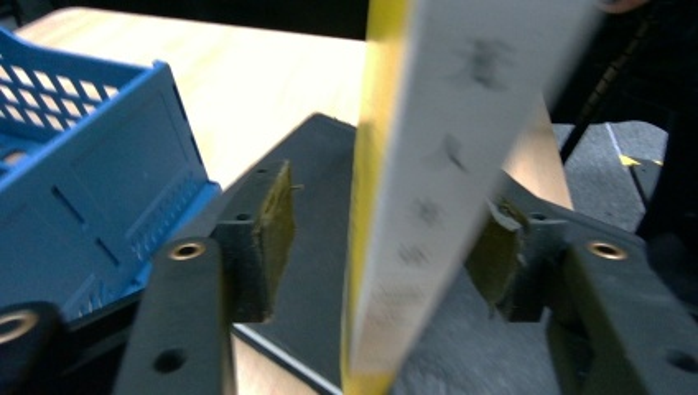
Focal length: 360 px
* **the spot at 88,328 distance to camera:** 6.6 cm
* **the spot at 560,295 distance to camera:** 7.3 cm
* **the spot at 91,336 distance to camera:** 6.6 cm
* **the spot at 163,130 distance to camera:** 19.8 cm
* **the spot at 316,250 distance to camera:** 17.7 cm
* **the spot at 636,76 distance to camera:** 33.3 cm
